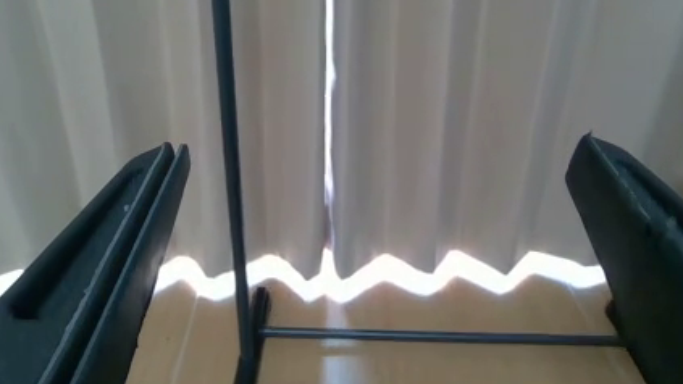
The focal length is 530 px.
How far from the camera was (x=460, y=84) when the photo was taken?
927 mm

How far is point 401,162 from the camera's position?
1.020 metres

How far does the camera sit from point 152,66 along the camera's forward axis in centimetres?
92.1

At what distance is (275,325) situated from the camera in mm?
1069

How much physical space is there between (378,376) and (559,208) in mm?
498

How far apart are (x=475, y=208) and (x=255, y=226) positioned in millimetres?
456

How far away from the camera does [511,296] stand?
1.129 meters

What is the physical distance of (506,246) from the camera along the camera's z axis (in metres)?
1.107

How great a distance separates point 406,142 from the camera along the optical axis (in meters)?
0.997

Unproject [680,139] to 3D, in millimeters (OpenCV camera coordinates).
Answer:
(641, -100, 996)

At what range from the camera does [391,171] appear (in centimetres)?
103.0

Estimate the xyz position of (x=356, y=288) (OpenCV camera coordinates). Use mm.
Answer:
(28, 205, 1137)

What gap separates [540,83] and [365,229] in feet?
1.424

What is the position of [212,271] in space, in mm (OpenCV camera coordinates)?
(-280, 171, 1134)

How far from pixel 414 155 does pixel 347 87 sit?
0.194m

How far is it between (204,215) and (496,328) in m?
0.627

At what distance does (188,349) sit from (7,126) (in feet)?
1.775

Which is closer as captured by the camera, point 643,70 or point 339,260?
point 643,70

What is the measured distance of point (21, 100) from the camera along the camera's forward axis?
3.127 ft

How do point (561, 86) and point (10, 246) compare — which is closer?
point (561, 86)

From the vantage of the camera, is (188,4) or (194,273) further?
(194,273)
